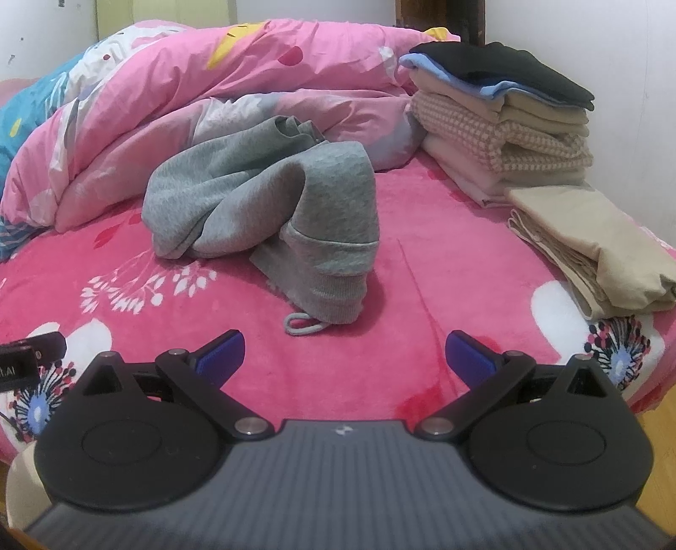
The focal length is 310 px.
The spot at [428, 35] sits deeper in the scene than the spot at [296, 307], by ten inches.
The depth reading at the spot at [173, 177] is thirteen inches.
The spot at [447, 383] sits nine inches from the camera.
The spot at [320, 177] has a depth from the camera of eight inches.
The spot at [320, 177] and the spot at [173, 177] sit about ten inches from each other.
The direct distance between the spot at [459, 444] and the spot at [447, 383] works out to seven inches.
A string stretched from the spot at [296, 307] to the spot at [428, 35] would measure twenty-seven inches.
